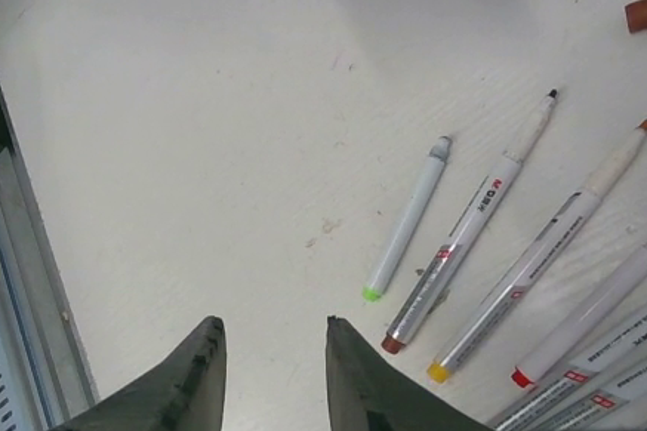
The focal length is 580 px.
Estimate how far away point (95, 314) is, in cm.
38.9
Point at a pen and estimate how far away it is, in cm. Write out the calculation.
Location: (430, 293)
Opposite edges: (391, 352), (556, 92)
Apparent size = sqrt((556 - 391)**2 + (352 - 92)**2) = 308 px
Real size ~ 13.1 cm
Distance from the camera = focal length * real size / apparent size = 580 * 13.1 / 308 = 24.7 cm
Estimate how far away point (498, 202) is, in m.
0.248
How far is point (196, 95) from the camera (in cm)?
34.9
